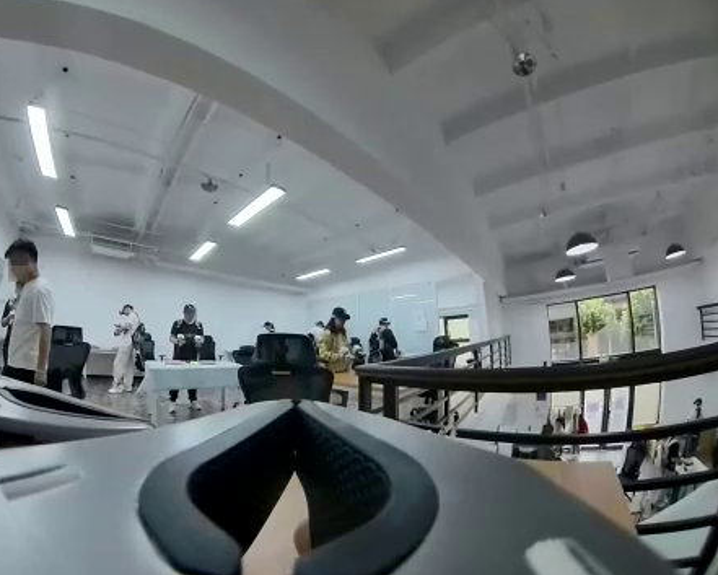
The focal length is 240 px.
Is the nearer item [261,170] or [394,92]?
[394,92]

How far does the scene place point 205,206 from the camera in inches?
155.50

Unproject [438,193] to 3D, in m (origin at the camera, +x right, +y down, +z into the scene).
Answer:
(0.810, -0.925, 2.391)

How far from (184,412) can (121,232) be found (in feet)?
14.672

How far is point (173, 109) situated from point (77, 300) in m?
4.893

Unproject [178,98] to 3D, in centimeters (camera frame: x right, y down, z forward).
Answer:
(-177.8, -204.0, 175.9)

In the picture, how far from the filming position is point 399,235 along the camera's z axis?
236.26 inches

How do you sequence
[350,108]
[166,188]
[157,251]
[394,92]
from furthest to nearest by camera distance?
1. [157,251]
2. [166,188]
3. [394,92]
4. [350,108]

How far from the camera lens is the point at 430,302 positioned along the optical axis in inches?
224.73

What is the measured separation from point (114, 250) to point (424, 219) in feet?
20.327

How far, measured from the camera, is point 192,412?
277.0cm

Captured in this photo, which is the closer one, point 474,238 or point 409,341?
point 474,238

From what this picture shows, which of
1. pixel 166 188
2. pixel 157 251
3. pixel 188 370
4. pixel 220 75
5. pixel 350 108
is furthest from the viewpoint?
pixel 157 251

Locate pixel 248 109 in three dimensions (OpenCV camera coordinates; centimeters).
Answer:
(-47.2, -83.3, 91.6)

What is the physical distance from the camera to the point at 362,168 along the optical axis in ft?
4.796

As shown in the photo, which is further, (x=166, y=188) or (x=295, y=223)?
(x=295, y=223)

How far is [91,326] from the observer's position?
3404 mm

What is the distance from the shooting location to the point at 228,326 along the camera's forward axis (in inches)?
217.92

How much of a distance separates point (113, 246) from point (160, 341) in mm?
2517

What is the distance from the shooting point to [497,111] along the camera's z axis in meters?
2.662

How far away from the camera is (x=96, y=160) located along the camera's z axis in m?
2.074

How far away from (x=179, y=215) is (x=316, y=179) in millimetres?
2956

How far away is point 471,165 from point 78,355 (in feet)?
18.720
